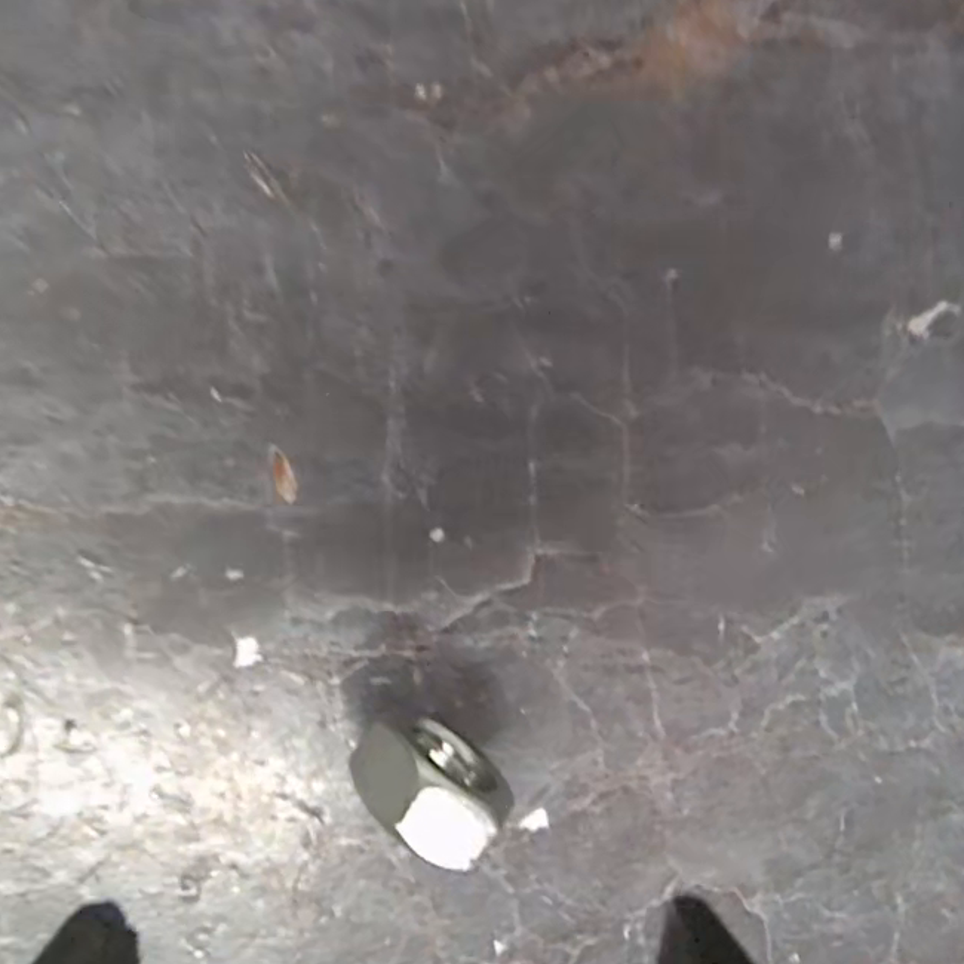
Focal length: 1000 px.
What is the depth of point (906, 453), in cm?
15.6
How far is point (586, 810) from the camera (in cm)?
15.8
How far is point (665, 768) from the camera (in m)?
0.159
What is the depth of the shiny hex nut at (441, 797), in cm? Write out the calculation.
Real span ≈ 2.2 cm
Endpoints: (361, 730), (493, 841)
Apparent span = √((493 − 361)² + (841 − 730)²) = 172 px
Distance from the camera = focal length × real span / apparent span = 1000 × 2.2 / 172 = 12.8 cm
